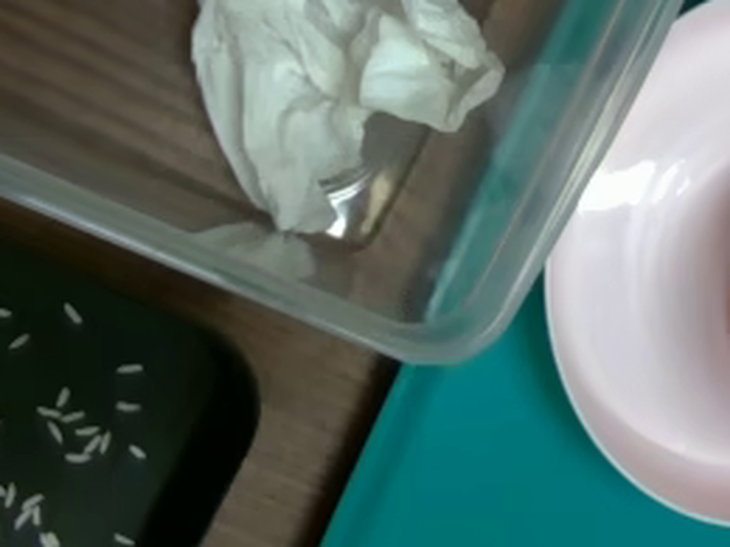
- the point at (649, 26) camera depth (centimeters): 19
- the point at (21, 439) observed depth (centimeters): 27
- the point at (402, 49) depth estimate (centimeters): 25
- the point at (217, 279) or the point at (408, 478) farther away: point at (408, 478)
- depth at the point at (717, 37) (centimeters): 29
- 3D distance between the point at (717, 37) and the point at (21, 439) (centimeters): 24
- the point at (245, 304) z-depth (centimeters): 28
